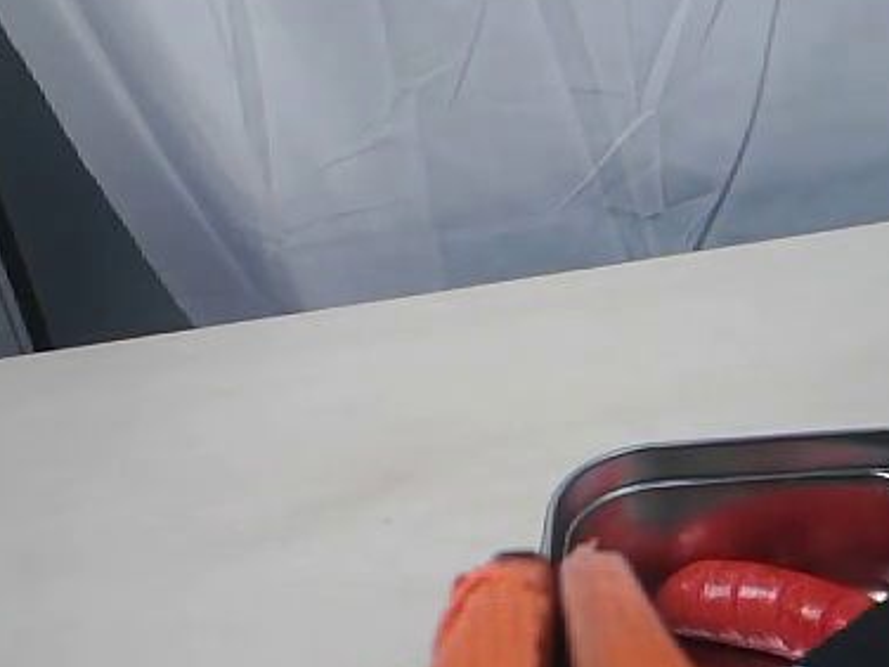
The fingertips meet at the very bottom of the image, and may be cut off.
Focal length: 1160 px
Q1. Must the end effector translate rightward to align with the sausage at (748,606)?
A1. Yes

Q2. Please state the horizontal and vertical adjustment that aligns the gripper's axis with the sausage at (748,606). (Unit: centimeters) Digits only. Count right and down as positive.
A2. [6.8, 15.3]

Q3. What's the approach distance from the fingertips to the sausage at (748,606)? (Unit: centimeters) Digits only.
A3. 23.5

